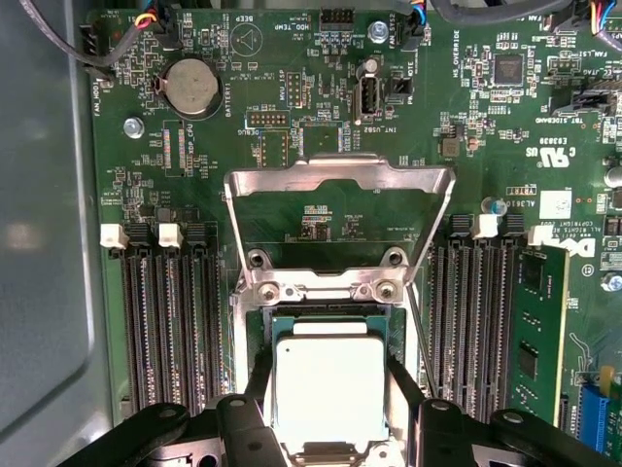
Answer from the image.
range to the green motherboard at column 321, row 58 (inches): 6
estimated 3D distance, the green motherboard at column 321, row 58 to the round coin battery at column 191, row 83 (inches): 2
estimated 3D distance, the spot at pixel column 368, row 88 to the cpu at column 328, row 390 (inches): 5
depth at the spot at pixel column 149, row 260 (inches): 6
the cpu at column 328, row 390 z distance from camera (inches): 6
